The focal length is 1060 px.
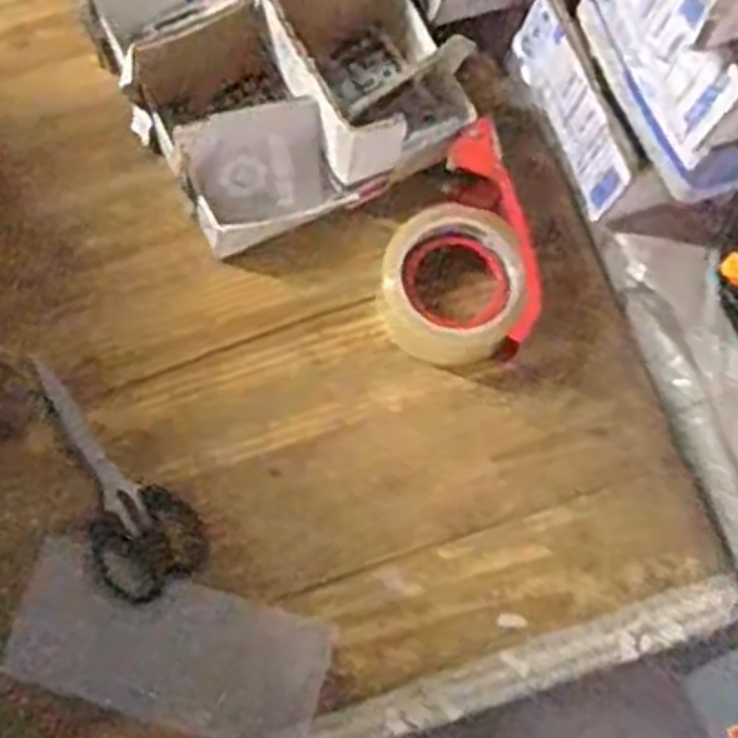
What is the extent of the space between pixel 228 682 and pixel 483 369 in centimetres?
27.2

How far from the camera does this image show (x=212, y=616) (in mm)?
702

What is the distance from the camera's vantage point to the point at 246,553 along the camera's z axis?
2.327ft

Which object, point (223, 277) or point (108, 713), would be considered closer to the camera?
point (108, 713)

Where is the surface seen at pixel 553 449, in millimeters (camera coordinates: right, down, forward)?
(125, 54, 746)

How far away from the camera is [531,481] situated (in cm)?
73.7

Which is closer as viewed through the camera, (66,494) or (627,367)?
(66,494)

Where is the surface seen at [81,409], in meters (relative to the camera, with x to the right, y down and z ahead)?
(-0.199, 0.028, 0.721)

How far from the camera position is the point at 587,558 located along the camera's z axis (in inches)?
28.56

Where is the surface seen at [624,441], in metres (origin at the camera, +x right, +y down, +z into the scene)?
(0.175, 0.050, 0.758)

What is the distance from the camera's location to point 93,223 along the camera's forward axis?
2.518ft

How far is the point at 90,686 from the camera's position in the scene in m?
0.684

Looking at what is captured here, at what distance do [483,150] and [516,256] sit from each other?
7.9cm

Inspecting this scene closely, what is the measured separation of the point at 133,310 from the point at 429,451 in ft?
0.753

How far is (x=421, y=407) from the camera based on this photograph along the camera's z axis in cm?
74.4

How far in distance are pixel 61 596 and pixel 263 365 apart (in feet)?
0.675

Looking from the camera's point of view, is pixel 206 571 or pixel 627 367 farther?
pixel 627 367

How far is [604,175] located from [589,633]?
305mm

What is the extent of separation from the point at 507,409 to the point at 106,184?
0.337 m

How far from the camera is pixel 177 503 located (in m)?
0.711

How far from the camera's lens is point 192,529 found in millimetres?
708
